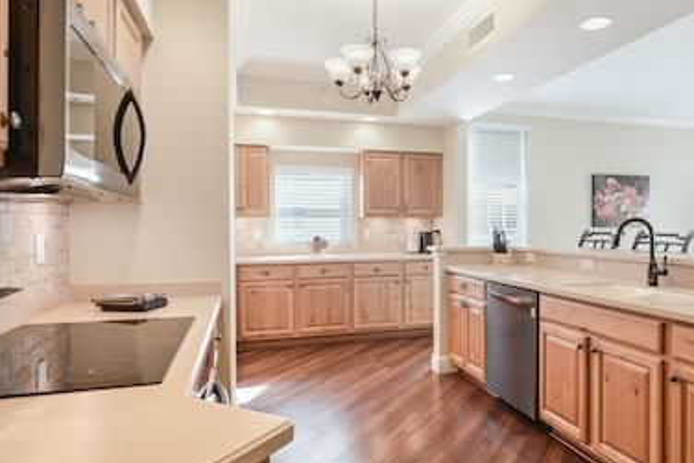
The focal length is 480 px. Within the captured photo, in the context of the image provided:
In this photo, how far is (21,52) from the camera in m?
1.08

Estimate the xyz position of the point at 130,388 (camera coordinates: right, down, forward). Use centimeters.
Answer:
(-46, 34, 110)

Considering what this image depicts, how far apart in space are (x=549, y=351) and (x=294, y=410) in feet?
5.64

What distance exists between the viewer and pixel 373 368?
4256 millimetres

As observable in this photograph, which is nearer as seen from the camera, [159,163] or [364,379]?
[159,163]

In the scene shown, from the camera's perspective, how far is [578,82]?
4.90 metres

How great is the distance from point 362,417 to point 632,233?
5.22 metres

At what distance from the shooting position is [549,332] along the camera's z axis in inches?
106

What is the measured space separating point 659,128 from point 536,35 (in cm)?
491

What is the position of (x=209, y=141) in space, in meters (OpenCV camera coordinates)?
(-0.65, -0.44, 2.45)

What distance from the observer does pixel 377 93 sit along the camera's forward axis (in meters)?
3.62

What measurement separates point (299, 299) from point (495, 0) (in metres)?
3.29

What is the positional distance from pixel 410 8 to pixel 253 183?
101 inches

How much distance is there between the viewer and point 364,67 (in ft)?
10.8

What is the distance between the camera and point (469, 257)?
13.5 feet

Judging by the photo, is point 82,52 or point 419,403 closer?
point 82,52

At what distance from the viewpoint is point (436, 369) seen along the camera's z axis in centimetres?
406

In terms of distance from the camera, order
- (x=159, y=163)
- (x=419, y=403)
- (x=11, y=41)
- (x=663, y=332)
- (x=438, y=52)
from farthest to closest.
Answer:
(x=438, y=52), (x=419, y=403), (x=159, y=163), (x=663, y=332), (x=11, y=41)

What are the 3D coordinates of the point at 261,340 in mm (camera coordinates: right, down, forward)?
(-824, 1092, 4984)

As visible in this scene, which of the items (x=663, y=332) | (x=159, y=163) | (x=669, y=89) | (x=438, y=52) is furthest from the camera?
(x=669, y=89)

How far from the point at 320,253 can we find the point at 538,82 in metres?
3.05

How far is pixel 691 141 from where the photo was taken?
21.6 feet

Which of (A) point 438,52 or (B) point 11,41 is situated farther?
(A) point 438,52
